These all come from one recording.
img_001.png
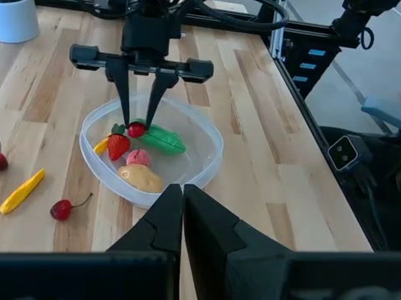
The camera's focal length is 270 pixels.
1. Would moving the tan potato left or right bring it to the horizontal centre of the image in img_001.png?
right
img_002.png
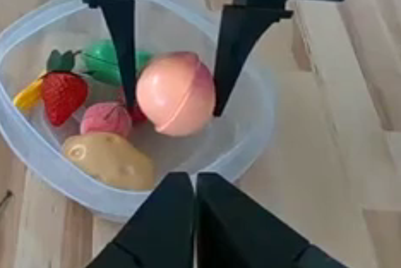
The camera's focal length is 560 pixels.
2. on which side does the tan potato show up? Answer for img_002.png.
left
